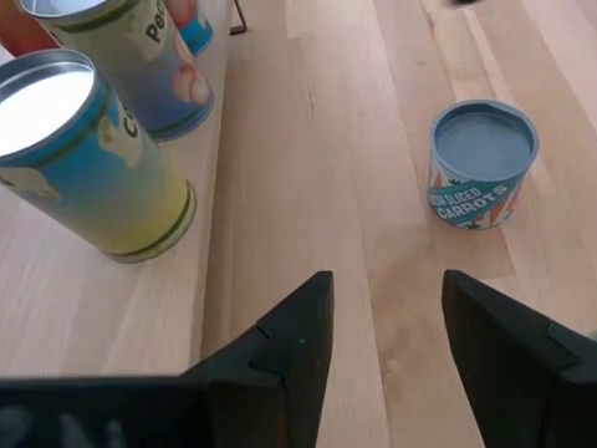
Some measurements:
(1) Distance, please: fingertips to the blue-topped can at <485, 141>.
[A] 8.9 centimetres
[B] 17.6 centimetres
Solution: [B] 17.6 centimetres
